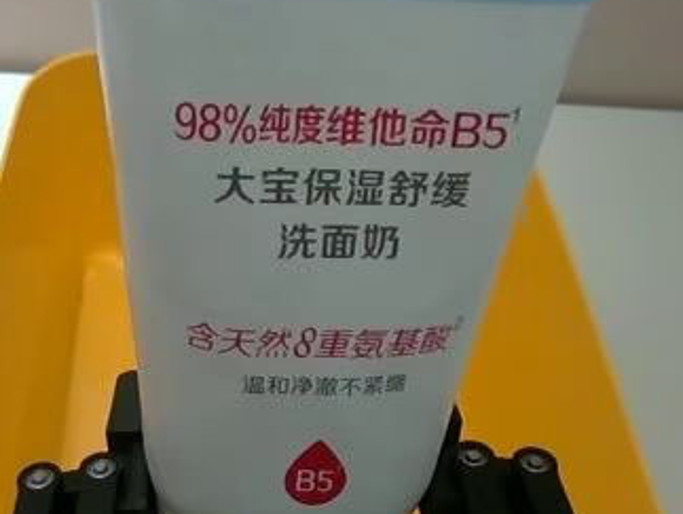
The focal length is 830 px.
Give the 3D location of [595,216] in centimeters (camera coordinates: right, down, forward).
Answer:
(15.5, -2.4, 53.1)

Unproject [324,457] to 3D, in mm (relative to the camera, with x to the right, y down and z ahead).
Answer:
(-3, 32, 129)

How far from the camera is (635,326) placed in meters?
0.478

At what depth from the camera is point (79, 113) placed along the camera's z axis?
35.2cm

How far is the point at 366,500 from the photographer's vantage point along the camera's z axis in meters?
0.139

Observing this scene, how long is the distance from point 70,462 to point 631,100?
0.425m

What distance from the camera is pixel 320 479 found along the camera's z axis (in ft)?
0.435

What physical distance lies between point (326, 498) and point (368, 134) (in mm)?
68

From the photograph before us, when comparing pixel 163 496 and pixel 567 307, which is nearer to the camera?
pixel 163 496

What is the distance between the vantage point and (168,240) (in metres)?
0.102

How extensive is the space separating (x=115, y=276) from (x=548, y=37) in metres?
0.353

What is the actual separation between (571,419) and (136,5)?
24.2 centimetres

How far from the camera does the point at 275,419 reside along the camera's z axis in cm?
12.2

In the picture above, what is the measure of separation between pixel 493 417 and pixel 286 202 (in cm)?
26.7

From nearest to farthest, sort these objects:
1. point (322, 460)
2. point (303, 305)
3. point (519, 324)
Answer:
point (303, 305) → point (322, 460) → point (519, 324)

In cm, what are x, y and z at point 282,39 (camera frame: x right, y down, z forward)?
(-0.6, -2.2, 8.7)

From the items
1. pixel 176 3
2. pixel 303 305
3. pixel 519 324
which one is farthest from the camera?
pixel 519 324

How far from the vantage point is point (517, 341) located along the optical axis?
1.113ft

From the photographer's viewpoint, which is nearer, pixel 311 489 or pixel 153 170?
pixel 153 170

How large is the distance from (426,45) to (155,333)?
0.178ft

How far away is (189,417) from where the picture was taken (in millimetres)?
124

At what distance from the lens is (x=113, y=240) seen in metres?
0.420

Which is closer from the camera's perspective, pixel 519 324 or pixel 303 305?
pixel 303 305
